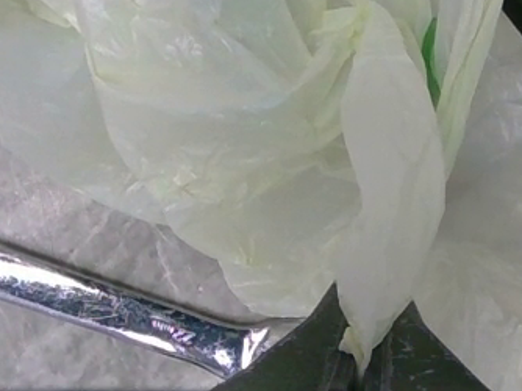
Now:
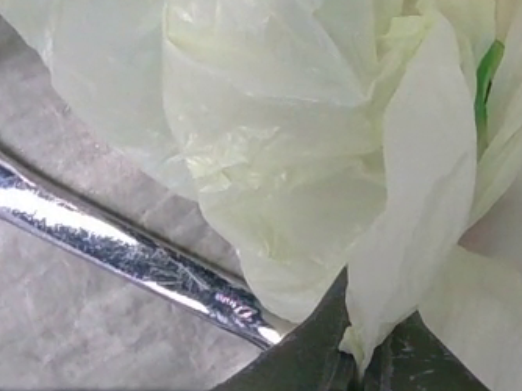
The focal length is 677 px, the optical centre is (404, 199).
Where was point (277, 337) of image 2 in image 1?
[219, 355]
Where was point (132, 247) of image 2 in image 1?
[63, 287]
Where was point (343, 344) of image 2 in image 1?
on the gripper
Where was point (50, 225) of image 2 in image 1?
out of view
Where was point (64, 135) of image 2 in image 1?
out of view
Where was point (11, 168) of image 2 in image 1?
out of view
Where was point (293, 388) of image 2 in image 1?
on the gripper
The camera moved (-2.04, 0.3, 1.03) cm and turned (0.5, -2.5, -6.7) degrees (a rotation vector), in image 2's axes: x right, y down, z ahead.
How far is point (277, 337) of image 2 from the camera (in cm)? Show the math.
Same point in image 1: (219, 355)
Lens distortion: small
With the camera's turn undone = (219, 355) rotated by (-0.5, 2.5, 6.7) degrees = (233, 339)
Disparity in x = 233 - 277 = -44 px
Pixels from centre = 233 - 404 = -171 px
Depth = (focal length * move right - pixels from centre * move ahead) / disparity = (677 * (-2.04) - (-171) * 1.03) / (-44) = (-1381.08 - (-176.13)) / (-44) = -1204.95 / (-44) = 27.4 cm
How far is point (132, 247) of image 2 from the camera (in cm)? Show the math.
Same point in image 1: (63, 287)
Lens distortion: small
With the camera's turn undone = (63, 287) rotated by (-0.5, 2.5, 6.7) degrees = (91, 253)
Disparity in x = 91 - 132 = -41 px
Pixels from centre = 91 - 404 = -313 px
Depth = (focal length * move right - pixels from centre * move ahead) / disparity = (677 * (-2.04) - (-313) * 1.03) / (-41) = (-1381.08 - (-322.39)) / (-41) = -1058.69 / (-41) = 25.8 cm
